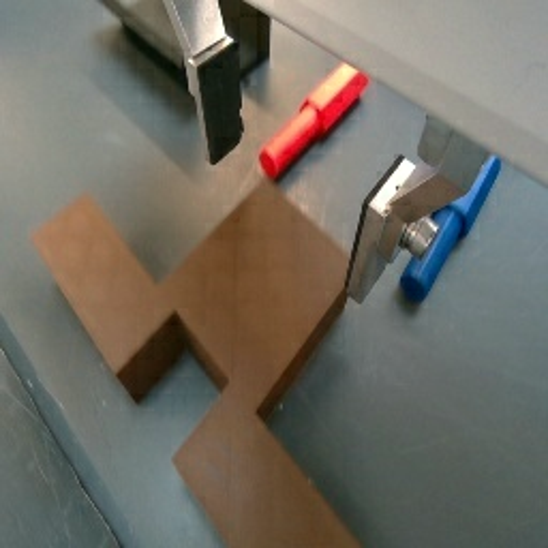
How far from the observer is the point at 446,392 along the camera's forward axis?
161 mm

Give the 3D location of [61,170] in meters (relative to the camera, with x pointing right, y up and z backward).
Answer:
(-0.133, 0.050, -0.213)

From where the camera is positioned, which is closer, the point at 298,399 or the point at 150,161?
the point at 298,399

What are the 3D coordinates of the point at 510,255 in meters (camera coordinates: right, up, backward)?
(0.144, 0.008, -0.197)

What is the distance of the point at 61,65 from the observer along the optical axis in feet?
0.851

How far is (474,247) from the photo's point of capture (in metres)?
0.198

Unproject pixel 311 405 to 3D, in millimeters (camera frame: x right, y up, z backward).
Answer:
(20, -47, -157)

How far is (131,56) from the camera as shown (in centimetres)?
26.6

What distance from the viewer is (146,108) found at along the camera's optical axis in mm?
241

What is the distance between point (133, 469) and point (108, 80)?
0.708ft

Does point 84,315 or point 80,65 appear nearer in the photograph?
point 84,315

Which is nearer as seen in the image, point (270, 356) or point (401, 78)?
point (401, 78)

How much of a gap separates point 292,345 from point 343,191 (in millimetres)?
106

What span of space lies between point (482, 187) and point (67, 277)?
222 mm

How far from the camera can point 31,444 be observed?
0.444 ft

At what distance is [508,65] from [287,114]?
0.200 m

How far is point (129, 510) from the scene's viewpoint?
5.38 inches

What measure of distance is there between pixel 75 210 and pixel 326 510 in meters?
0.149

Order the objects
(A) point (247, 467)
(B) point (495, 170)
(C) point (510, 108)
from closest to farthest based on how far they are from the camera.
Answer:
(C) point (510, 108), (A) point (247, 467), (B) point (495, 170)

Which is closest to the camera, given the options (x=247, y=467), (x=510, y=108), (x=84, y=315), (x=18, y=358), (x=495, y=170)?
(x=510, y=108)

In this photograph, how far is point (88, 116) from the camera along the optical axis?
0.772 ft

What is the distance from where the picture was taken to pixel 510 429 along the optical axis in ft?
0.509

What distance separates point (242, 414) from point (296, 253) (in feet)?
0.197
